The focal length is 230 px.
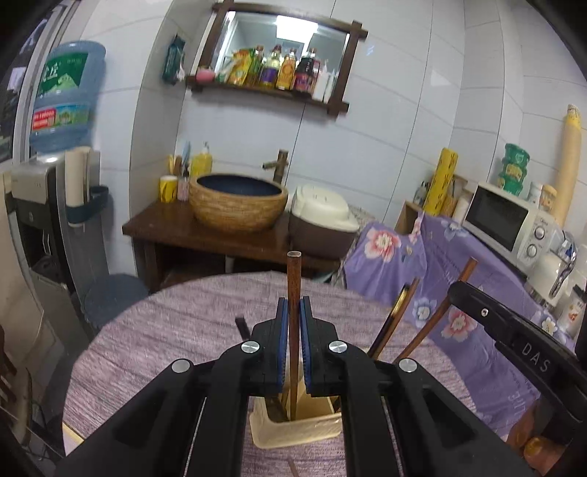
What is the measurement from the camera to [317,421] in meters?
0.158

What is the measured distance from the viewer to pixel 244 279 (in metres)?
0.553

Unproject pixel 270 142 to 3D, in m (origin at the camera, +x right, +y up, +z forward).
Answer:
(-0.112, 0.497, 0.995)

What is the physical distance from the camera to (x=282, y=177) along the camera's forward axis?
100.3 cm

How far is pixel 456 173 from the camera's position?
39.04 inches

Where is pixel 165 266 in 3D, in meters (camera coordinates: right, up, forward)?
(-0.536, -0.086, 0.828)

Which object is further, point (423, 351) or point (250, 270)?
point (250, 270)

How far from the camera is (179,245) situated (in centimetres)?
68.1

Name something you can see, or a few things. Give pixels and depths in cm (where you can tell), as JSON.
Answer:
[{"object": "cream utensil holder", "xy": [296, 433], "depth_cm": 18.1}, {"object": "water jug", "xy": [63, 97]}, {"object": "mirror shelf", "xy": [263, 90]}, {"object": "upright chopstick", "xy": [293, 279]}]

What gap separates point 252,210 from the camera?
27.93 inches

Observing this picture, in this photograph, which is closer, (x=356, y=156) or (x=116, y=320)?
(x=116, y=320)

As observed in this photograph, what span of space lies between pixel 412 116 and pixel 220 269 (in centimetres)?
128.7

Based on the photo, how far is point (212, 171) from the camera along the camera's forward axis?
1027 millimetres

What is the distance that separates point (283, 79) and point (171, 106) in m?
0.509

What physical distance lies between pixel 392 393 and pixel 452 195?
1.246m

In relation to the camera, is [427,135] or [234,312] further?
[427,135]

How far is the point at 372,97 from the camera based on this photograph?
2.998 ft

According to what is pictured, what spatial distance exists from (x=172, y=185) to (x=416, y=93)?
4.431 feet
